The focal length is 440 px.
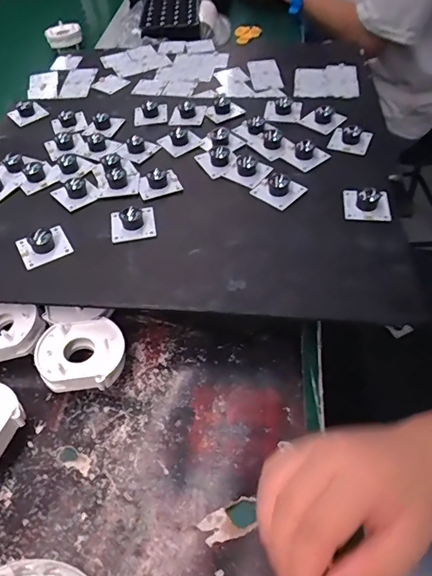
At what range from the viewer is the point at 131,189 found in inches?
18.66

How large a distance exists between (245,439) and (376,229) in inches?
8.99

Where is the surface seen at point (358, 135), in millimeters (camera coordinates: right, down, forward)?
(163, -174, 508)

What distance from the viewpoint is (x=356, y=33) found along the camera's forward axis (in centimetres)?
84.0

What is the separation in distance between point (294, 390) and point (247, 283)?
0.098 metres

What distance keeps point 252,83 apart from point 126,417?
515 mm

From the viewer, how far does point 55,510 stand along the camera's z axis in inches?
12.82

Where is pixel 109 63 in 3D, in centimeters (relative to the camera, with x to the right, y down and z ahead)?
(-17.0, -36.0, 71.2)

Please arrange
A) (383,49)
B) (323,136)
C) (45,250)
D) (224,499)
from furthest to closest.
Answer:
(383,49)
(323,136)
(45,250)
(224,499)

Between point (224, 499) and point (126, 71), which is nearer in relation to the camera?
point (224, 499)

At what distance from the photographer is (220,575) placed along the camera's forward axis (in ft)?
0.965

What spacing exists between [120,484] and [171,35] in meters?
0.725

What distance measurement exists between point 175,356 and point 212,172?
0.689 ft

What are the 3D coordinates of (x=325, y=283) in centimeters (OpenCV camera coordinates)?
(9.4, -0.4, 37.9)

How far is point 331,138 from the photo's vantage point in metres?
0.532

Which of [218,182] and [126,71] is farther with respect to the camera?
[126,71]

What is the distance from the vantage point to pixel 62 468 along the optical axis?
34.4 cm

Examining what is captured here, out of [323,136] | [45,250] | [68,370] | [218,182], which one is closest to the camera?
[68,370]

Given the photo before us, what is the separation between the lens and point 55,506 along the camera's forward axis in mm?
327

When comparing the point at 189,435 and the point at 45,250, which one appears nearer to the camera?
the point at 189,435

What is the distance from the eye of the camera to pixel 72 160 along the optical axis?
0.501 metres

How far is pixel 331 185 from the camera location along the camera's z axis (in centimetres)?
47.1

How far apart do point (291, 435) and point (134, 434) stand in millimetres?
125
